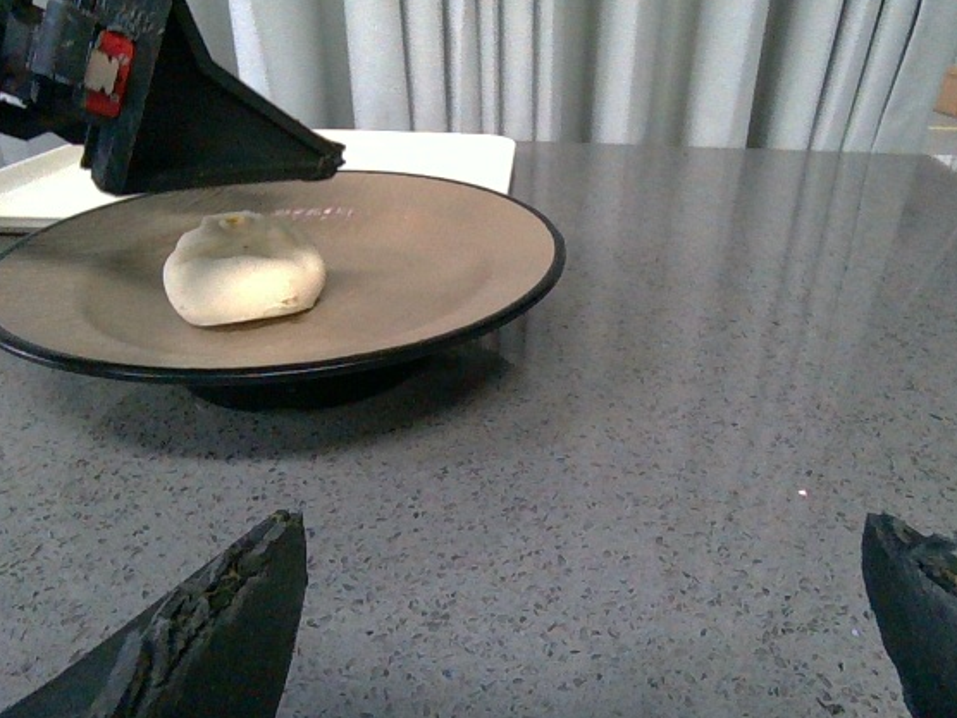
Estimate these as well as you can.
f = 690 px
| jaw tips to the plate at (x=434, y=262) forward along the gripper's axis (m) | 0.235 |
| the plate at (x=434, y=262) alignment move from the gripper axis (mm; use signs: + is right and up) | [-46, -46] |
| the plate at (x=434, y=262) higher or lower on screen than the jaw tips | higher |
